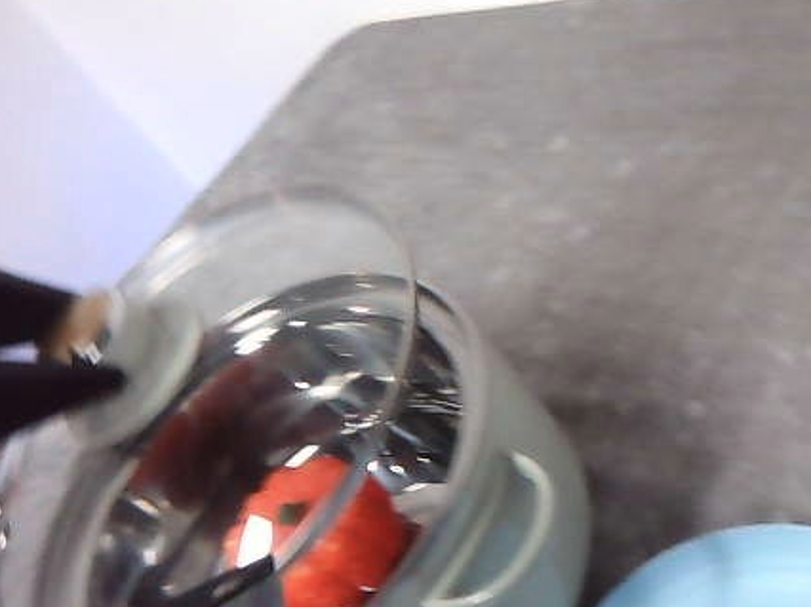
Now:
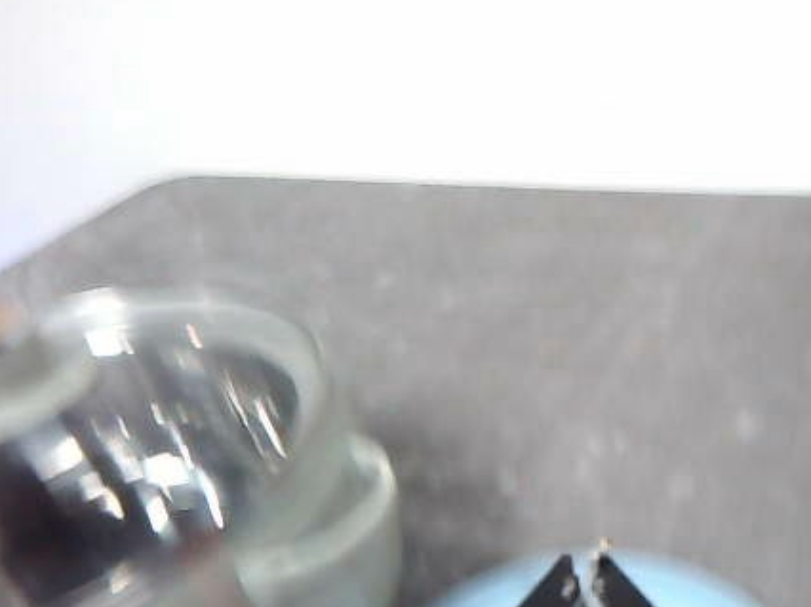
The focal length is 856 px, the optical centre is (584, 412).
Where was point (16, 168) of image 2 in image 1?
[216, 38]
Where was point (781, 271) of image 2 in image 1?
out of view
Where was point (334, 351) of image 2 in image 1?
[517, 244]
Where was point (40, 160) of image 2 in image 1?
[234, 28]
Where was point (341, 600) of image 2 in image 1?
[528, 602]
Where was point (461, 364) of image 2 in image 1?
[642, 252]
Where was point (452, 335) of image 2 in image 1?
[630, 214]
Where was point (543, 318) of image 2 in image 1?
[727, 180]
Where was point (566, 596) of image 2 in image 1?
on the gripper
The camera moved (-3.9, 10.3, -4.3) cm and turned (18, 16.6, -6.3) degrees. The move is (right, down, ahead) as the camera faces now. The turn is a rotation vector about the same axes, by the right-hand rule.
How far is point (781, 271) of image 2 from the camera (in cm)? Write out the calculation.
Match in image 1: out of view, so can't triangulate
Estimated depth ≈ 64.4 cm
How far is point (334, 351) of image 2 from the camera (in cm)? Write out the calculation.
Match in image 1: (517, 244)
Lens distortion: small
Without the rotation = (517, 244) rotated by (-18, -16.6, 6.3) degrees = (261, 494)
Shift in y = 494 - 351 = 143 px
Pixels from centre = 494 - 412 = 82 px
Depth = (focal length * move down - pixels from centre * move ahead) / shift = (856 * 10.3 - 82 * (-4.3)) / 143 = (8816.8 - (-352.6)) / 143 = 9169.4 / 143 = 64.1 cm
